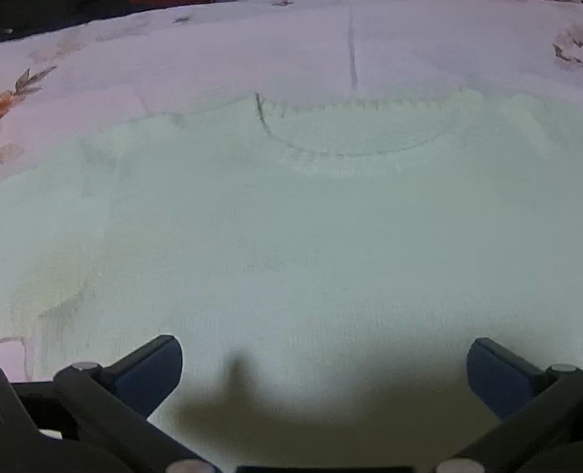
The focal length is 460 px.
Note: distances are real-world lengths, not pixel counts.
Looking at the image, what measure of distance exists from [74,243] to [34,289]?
3.6 centimetres

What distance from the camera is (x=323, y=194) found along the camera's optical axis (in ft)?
0.843

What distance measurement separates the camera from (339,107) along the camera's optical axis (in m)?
0.307

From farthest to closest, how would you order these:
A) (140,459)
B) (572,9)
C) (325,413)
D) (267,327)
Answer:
(572,9) → (267,327) → (325,413) → (140,459)

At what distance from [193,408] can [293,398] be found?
44 mm

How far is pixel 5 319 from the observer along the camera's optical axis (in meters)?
0.215

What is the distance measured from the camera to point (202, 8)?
17.39 inches

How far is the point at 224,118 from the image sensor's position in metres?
0.307

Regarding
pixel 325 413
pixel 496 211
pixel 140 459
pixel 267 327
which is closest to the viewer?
pixel 140 459

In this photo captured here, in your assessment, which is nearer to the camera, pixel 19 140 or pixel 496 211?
pixel 496 211

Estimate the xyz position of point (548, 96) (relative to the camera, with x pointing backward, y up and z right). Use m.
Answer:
(-0.313, 0.113, 0.205)

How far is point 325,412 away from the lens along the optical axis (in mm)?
181

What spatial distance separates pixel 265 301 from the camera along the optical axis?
0.217m

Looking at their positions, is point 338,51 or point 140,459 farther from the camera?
point 338,51

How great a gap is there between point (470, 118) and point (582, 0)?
3.872 feet

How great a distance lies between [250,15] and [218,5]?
0.054m

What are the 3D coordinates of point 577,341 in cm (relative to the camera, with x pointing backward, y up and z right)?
(-18.7, -5.2, 13.9)

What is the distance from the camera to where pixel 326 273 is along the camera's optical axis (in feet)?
0.737

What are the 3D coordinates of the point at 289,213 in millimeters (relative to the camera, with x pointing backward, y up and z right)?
(-249, 13, -1)

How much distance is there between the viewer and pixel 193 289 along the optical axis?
0.730 ft

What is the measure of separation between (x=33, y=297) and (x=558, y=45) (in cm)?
48.7

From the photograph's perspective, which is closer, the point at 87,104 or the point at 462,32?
the point at 87,104

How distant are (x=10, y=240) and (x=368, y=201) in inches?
8.77
